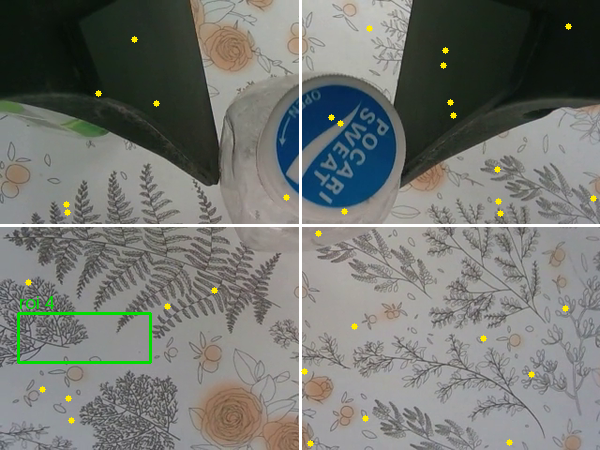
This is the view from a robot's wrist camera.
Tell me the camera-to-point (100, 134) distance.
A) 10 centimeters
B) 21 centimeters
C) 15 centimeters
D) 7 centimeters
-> B
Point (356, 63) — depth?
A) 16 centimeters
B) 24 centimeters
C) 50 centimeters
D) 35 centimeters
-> B
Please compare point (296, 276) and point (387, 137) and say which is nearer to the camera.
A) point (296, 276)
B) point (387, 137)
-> B
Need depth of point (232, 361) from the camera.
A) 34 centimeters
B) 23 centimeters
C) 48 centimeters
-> B
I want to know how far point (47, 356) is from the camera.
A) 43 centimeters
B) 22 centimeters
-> B
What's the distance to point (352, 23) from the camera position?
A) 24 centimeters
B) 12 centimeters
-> A
